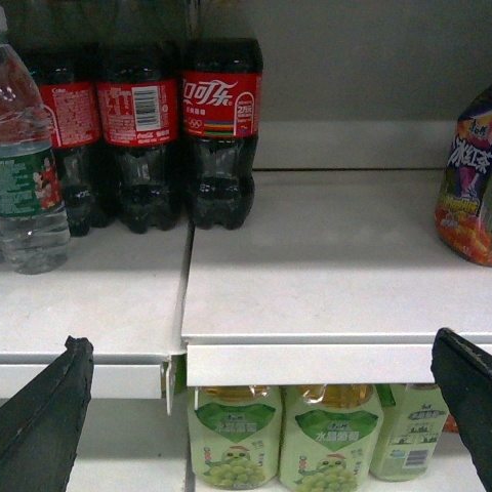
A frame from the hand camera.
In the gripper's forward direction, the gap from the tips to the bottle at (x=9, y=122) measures 24.9 centimeters.
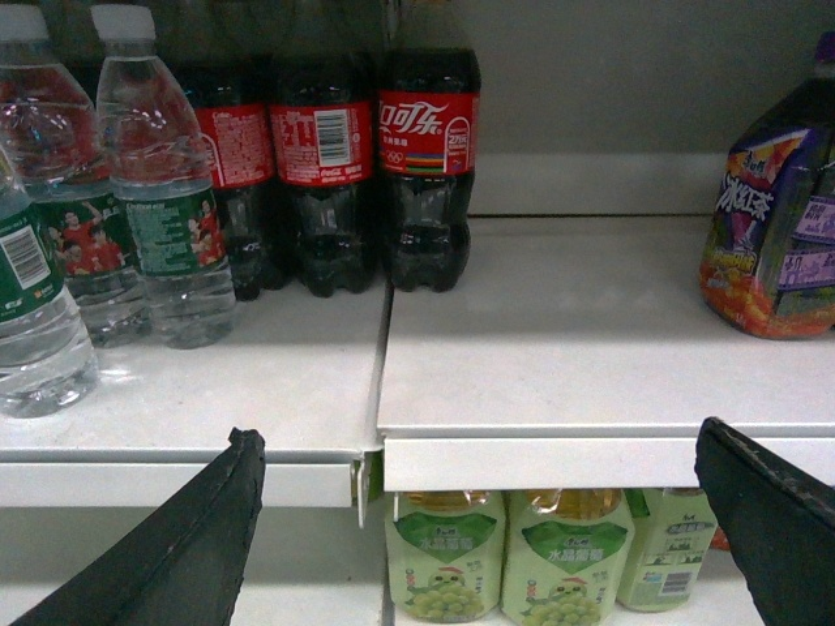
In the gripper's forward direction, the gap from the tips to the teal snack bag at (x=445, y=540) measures 16.0 centimeters.
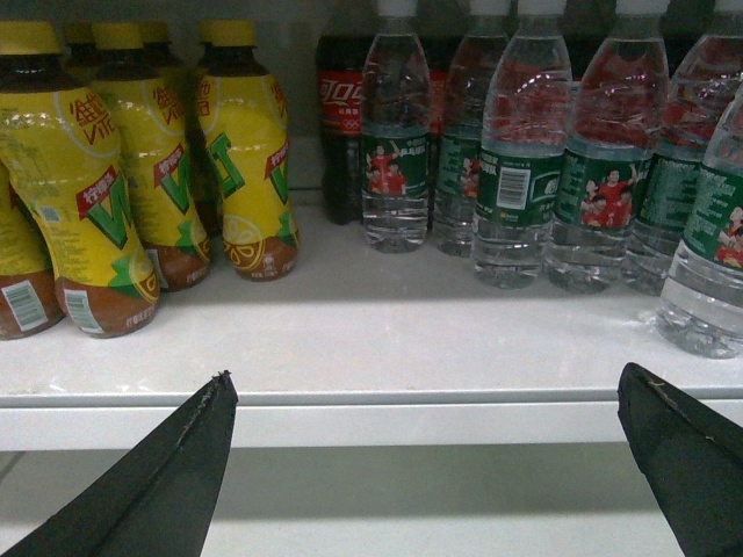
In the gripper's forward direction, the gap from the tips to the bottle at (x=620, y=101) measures 27.4 centimeters.
